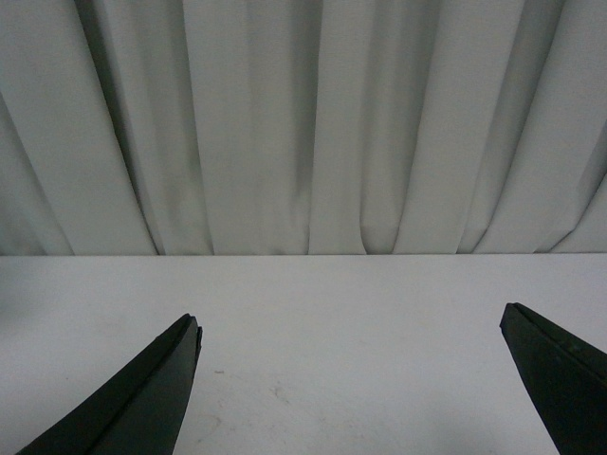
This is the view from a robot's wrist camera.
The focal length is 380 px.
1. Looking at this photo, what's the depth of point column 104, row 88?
444 mm.
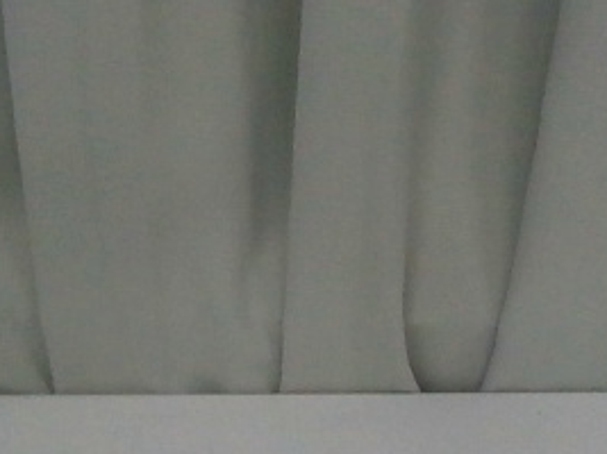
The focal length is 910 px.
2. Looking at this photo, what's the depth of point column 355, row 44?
435 mm.
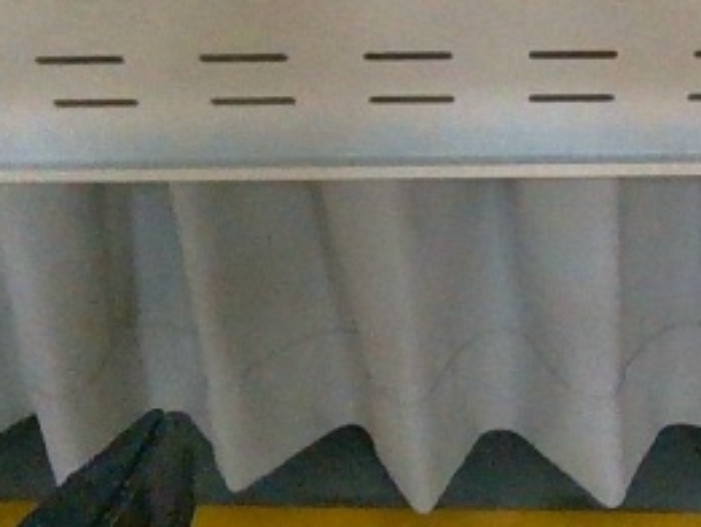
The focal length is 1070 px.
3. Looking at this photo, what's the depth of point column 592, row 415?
753 mm.
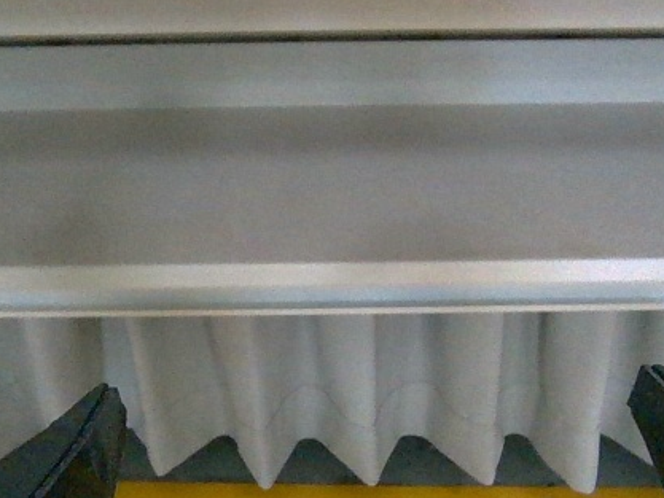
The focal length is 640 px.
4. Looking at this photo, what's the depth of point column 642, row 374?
102 mm.
